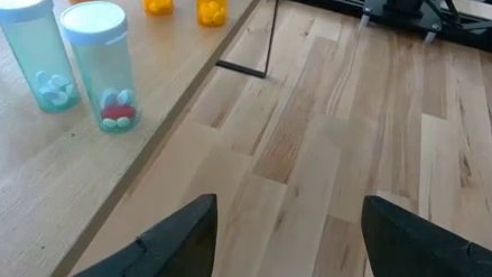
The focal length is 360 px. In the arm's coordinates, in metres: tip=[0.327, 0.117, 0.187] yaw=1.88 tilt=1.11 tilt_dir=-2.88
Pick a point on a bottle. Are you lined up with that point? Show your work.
Bottle: pixel (18, 0)
Where the gripper would land if lowered straight down: below the picture
Offset right in the picture ≈ -0.118 m
Offset up in the picture ≈ 0.093 m
Picture right, in the arm's axes = (cos(yaw), sin(yaw)) = (cos(1.88), sin(1.88)) = (-0.304, 0.953)
Picture up, in the arm's axes = (-sin(yaw), cos(yaw)) = (-0.953, -0.304)
Move = offset right · picture right + offset up · picture up = -0.118 · (-0.304, 0.953) + 0.093 · (-0.953, -0.304) = (-0.053, -0.141) m
Goal = tip + move = (0.327, 0.117) + (-0.053, -0.141) = (0.274, -0.024) m
Length of the move = √((-0.053)² + (-0.141)²) = 0.151 m
Lined up (within 0.02 m)? 0.151 ≥ 0.02, so no
